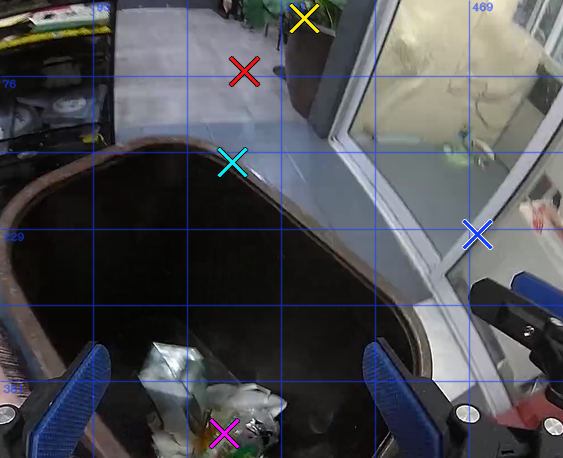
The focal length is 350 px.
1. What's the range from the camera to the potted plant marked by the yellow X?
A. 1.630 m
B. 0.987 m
A
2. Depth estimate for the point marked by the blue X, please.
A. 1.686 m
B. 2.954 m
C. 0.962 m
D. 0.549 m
C
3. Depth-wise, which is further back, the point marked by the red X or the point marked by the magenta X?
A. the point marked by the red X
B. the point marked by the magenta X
A
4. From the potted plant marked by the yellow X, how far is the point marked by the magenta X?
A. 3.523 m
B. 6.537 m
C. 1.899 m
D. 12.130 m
C
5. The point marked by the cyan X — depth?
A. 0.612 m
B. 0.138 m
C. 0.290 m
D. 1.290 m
C
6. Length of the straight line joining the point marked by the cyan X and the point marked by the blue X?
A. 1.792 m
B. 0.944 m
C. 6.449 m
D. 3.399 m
B
